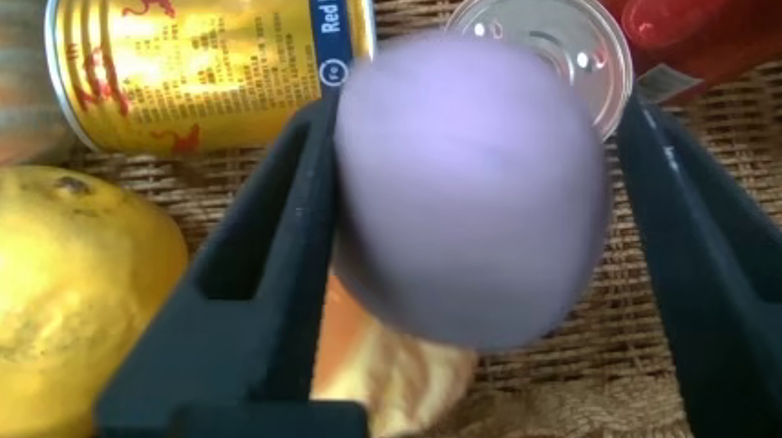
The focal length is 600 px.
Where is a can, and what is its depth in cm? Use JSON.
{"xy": [200, 42], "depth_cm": 16.8}
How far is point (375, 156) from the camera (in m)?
0.111
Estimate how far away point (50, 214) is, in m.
0.156
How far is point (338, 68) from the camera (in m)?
0.171
